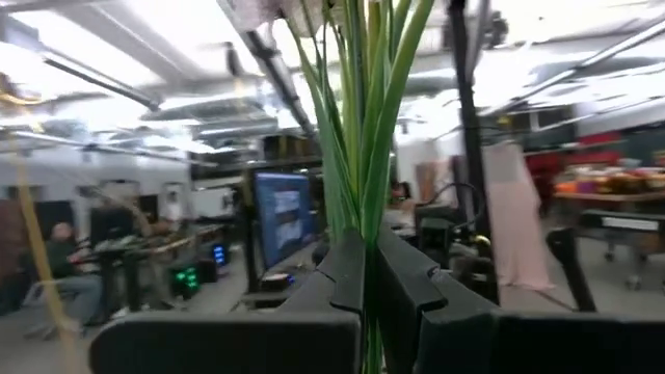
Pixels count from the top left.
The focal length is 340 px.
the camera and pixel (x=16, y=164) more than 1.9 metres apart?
yes
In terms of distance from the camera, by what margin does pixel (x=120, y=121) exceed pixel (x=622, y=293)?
Approximately 1.29 metres.
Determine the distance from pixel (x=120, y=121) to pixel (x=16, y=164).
I get 1.34 metres.
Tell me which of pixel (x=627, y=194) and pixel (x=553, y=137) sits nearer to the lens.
It looks like pixel (x=627, y=194) is nearer.
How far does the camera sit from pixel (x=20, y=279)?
Maybe 4.52 metres.
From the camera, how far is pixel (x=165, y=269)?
The depth is 4.64 metres.
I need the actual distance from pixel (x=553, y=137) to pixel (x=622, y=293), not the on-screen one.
Straight line: 2.65 metres.
